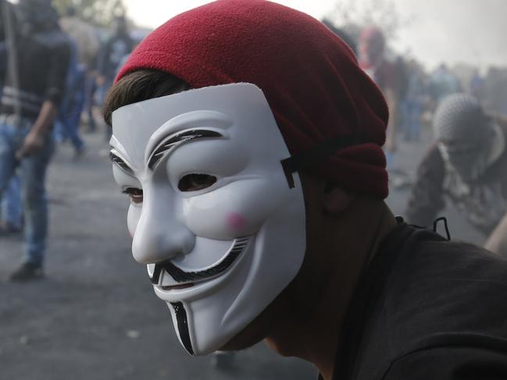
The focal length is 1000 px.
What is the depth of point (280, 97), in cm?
75.8
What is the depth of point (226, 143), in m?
0.760
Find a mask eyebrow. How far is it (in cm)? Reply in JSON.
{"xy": [177, 142], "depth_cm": 76.0}
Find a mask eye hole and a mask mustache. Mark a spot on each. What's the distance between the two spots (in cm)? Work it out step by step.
Mask eye hole: pixel (196, 182), depth ~ 77.6 cm
Mask mustache: pixel (204, 272), depth ~ 76.0 cm
Gap across the image ~ 6.9 cm
Depth gap = 77.6 - 76.0 = 1.6 cm
Total distance = sqrt(gap across the image**2 + depth gap**2) = sqrt(6.9**2 + 1.6**2) = 7.1 cm
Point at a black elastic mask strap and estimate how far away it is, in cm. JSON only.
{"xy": [315, 155], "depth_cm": 76.9}
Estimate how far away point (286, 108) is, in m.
0.760
